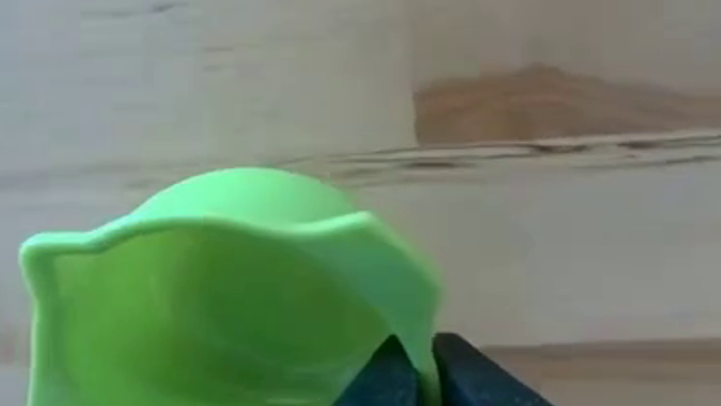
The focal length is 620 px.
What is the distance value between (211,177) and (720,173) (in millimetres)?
97

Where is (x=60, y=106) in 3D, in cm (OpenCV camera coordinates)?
(-5.9, -1.9, 12.5)

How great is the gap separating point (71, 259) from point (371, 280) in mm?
50

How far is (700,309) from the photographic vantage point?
127 millimetres

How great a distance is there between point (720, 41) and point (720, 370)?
6.9 cm

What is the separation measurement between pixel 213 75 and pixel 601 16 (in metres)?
0.072

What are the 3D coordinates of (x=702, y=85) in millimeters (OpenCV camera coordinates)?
(63, -22, 115)

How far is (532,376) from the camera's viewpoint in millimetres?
134

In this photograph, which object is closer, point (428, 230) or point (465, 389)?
point (465, 389)

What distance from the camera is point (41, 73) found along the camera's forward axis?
12.3cm

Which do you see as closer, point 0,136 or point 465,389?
point 465,389

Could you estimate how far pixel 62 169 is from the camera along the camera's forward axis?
128mm

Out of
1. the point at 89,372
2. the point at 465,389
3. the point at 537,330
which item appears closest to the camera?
the point at 465,389

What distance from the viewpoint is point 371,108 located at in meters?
0.120

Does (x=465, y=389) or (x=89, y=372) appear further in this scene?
(x=89, y=372)

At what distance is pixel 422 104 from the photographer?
120 millimetres

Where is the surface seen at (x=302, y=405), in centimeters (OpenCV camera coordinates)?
(-1.2, 4.1, 12.3)

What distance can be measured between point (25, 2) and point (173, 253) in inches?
2.14

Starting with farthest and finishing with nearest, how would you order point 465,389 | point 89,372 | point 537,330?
point 537,330
point 89,372
point 465,389

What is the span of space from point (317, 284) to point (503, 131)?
0.046m

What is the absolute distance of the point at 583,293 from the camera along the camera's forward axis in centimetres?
12.8

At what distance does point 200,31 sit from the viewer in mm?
119

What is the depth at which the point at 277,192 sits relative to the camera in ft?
0.346
